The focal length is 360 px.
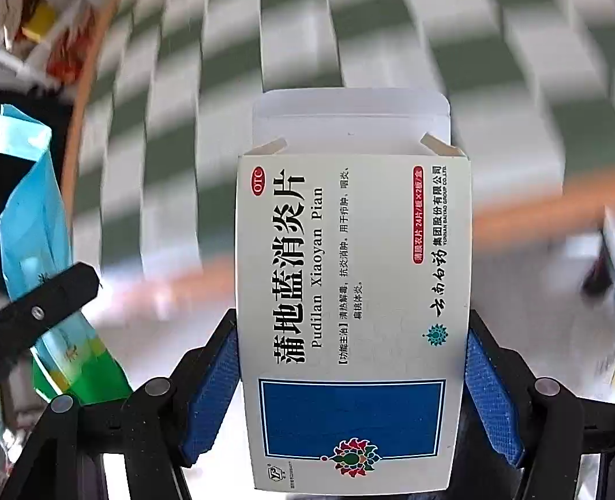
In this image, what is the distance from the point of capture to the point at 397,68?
0.260m

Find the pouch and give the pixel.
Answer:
[36,234]

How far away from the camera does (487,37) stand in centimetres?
23.3

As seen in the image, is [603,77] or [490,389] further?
[603,77]

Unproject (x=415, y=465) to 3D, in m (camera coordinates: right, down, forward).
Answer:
(0.036, 0.077, 0.106)

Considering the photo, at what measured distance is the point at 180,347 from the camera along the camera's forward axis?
119.6 cm

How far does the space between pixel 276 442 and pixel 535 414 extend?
0.278ft

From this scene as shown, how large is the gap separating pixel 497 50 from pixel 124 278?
41.9 centimetres

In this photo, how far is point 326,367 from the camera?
0.107 m

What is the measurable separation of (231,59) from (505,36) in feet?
0.876

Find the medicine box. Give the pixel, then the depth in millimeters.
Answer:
(353, 321), 106 millimeters

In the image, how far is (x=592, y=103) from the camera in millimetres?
196

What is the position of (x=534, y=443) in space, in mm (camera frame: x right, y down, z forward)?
(48, 44, 58)

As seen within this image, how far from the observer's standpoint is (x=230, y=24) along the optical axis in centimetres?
33.8

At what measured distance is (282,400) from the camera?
0.364 feet

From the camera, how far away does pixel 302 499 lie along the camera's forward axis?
96.2 cm

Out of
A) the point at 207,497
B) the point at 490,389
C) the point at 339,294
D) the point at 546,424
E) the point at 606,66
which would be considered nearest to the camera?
the point at 546,424

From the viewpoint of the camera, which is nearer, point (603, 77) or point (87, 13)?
point (603, 77)
